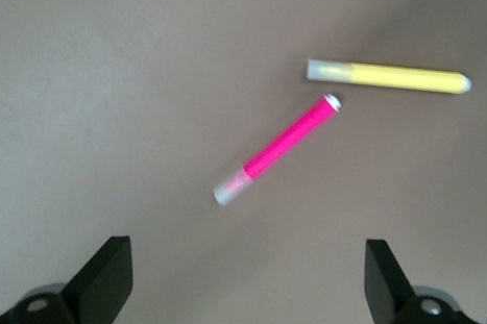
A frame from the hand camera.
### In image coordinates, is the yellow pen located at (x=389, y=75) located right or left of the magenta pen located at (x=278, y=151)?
Right

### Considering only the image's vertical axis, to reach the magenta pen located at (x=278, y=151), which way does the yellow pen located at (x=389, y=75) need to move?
Down

